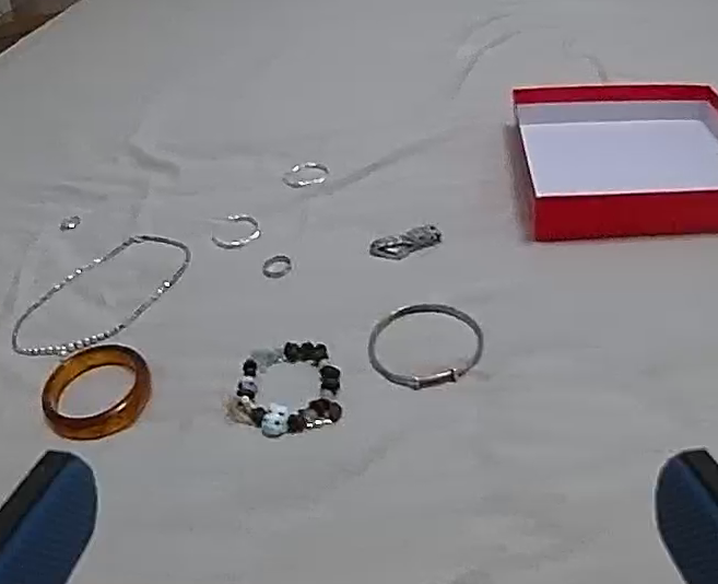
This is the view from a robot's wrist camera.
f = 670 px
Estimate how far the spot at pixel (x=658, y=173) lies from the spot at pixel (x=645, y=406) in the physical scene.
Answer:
0.255 m
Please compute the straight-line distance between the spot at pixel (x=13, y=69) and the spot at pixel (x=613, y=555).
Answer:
1.206 m
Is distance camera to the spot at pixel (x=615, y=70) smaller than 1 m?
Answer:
Yes
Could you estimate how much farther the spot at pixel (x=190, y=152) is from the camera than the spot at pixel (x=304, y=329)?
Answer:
0.224 m
